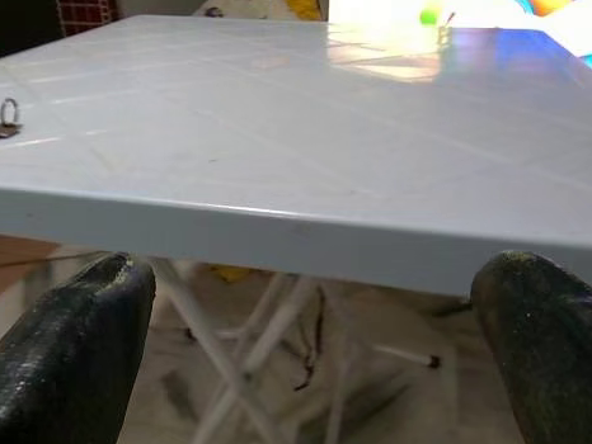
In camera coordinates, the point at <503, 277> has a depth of 3.7 inches.
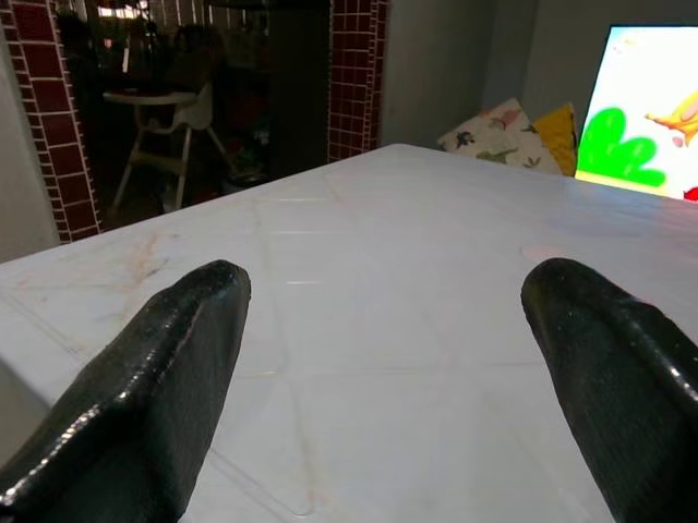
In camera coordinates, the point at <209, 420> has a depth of 3.1 inches.
